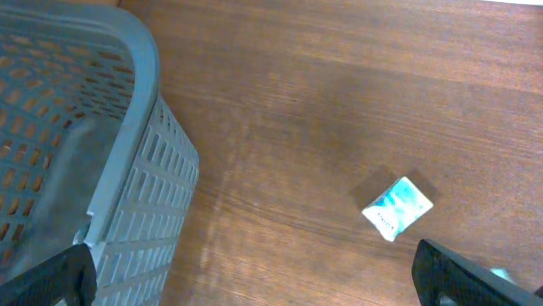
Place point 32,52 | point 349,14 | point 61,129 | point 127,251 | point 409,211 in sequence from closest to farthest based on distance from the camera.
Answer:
point 127,251, point 32,52, point 409,211, point 61,129, point 349,14

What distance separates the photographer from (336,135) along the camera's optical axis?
0.496 meters

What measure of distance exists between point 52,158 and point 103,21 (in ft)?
1.147

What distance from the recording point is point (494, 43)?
0.508 meters

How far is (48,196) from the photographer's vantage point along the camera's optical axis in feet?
1.626

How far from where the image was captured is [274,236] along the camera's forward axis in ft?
1.530

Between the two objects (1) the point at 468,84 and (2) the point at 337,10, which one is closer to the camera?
(1) the point at 468,84

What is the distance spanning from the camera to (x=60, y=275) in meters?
0.079

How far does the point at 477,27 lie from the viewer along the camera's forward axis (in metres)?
0.517

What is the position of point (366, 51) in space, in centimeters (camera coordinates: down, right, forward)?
(-16.4, 15.2, 52.6)

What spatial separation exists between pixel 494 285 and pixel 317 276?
402 mm

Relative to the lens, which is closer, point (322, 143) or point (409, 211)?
point (409, 211)

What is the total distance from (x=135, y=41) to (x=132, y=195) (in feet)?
0.398

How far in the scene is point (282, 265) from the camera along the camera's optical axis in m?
0.456

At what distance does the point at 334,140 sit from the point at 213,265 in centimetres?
25.5

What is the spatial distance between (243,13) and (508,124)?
0.450 meters

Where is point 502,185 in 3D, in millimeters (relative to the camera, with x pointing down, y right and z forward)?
(44, 314, 454)

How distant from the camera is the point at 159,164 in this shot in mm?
306

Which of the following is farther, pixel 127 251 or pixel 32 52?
pixel 32 52

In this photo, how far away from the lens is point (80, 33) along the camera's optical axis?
0.886ft

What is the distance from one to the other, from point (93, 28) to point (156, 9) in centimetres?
38.4

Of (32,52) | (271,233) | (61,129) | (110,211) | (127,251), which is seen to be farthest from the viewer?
(61,129)

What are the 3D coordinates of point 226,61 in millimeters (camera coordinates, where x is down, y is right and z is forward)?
(-156, -77, 548)
